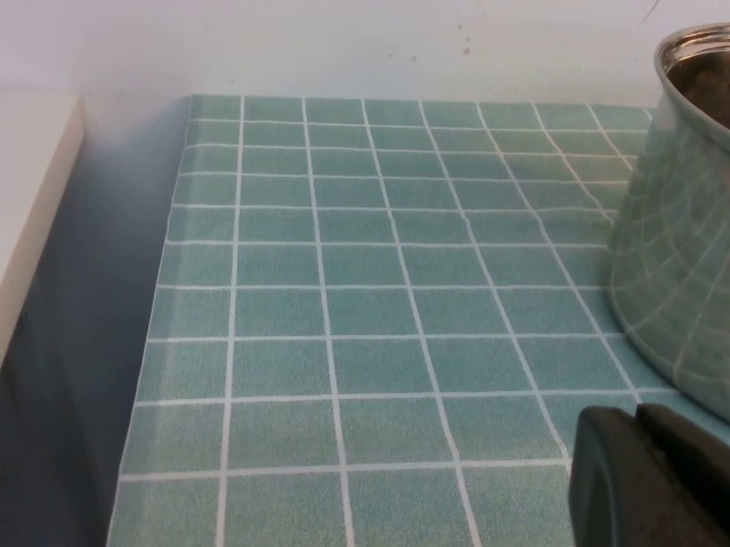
depth to the surface at (134, 92) = 59 cm
depth to the surface at (562, 262) = 44 cm
depth to the white ledge located at (29, 194) = 47 cm
depth to the pot located at (679, 262) = 33 cm
depth to the surface at (386, 75) = 61 cm
depth to the surface at (379, 185) = 50 cm
distance between the pot located at (679, 262) and the surface at (376, 262) = 17 cm
point-to-point distance the white ledge located at (29, 194)–the surface at (134, 92) = 16 cm
